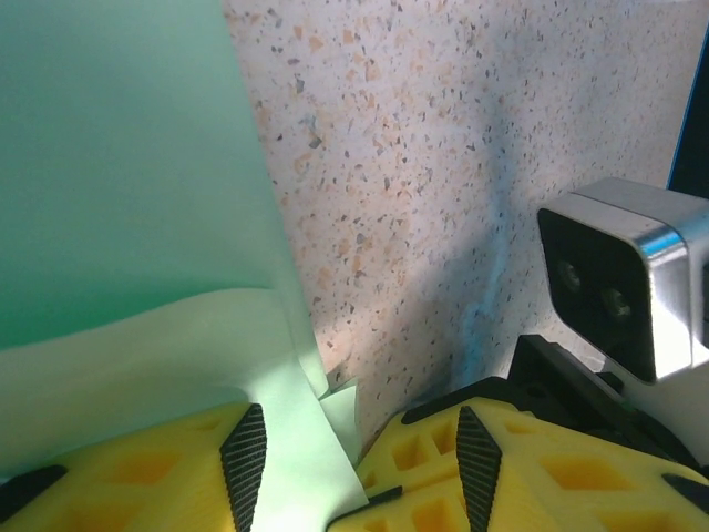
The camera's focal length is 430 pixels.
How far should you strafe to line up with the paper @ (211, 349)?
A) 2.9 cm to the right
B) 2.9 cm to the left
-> B
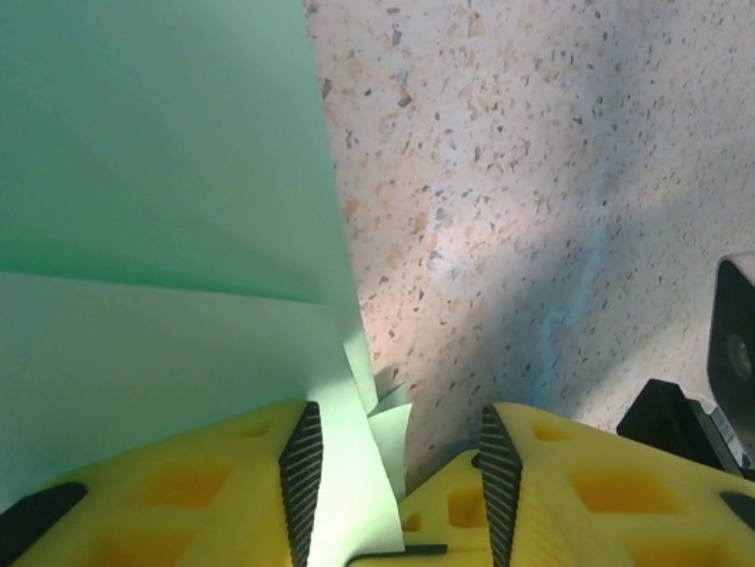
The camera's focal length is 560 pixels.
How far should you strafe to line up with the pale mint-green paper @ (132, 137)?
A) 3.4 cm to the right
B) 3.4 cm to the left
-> B
